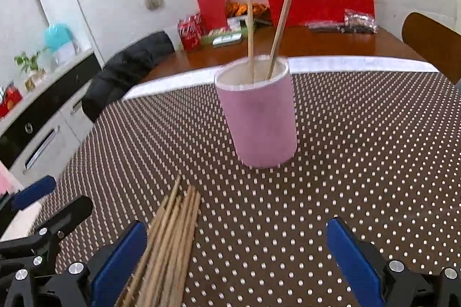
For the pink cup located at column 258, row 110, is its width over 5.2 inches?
No
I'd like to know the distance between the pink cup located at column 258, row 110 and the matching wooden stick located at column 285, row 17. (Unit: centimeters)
~11.8 centimeters
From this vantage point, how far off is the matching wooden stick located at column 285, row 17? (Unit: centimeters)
~21.5 centimeters
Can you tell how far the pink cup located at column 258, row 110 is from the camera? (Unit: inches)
~8.5 inches
